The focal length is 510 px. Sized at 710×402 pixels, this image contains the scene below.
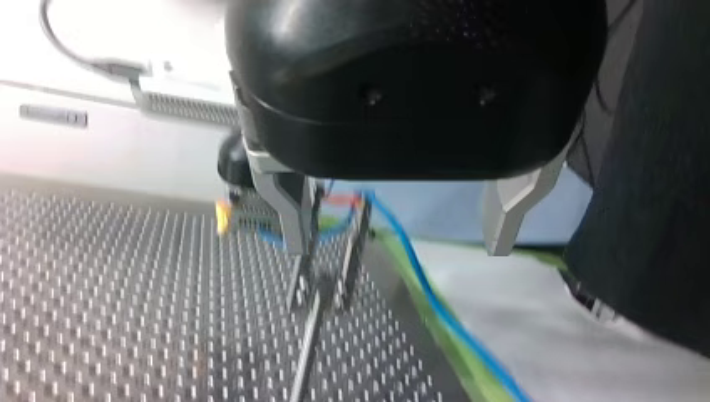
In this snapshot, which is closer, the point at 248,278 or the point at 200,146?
the point at 248,278

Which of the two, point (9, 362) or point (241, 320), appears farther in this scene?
point (241, 320)

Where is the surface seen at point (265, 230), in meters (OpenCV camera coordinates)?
(-0.081, 0.011, 0.434)

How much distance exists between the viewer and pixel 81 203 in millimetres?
578

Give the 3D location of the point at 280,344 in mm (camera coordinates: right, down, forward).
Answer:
(-64, 101, 405)

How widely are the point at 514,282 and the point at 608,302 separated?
15.0 centimetres

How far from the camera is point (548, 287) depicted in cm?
72.4

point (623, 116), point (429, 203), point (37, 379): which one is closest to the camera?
point (37, 379)

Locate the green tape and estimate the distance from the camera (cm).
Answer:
[464, 379], 42.1 cm

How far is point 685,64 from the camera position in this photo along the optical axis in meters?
0.66

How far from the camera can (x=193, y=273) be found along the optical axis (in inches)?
19.00

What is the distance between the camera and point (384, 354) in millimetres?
429

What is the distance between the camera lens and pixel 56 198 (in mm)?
574

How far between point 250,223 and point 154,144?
738mm

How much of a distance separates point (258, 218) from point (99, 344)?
149mm

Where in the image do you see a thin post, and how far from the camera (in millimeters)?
(354, 243), 243 millimeters

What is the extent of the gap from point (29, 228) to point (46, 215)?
4.1 centimetres

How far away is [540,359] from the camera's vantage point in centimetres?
50.4

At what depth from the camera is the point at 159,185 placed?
1097 mm
